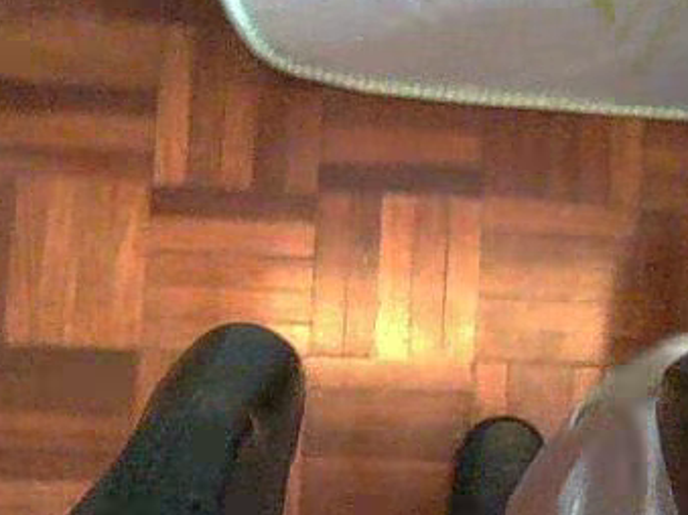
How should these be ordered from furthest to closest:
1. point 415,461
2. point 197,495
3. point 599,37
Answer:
point 415,461
point 599,37
point 197,495

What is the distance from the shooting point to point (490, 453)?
566mm

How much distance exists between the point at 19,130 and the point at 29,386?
0.619ft

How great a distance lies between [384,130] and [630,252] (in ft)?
0.669

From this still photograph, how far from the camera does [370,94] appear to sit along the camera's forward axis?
2.069 ft

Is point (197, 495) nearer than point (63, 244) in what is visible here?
Yes

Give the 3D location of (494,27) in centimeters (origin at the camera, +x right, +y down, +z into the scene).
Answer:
(9.0, -13.7, 50.1)

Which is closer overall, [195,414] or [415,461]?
[195,414]

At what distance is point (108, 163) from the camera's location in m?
0.640

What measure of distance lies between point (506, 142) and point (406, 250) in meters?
0.109

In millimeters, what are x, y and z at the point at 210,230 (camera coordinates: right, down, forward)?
(-98, -19, 629)

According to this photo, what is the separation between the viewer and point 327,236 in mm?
622

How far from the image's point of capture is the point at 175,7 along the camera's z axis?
2.122 ft

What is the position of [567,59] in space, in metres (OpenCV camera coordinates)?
(0.145, -0.128, 0.540)

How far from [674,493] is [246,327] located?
57mm

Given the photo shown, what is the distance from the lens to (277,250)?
0.624 meters

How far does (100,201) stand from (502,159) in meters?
0.298

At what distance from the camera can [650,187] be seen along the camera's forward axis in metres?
0.608

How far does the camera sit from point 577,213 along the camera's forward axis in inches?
24.02

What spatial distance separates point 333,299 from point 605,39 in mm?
259

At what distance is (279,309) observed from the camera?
2.028ft

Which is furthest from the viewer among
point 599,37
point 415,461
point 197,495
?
point 415,461
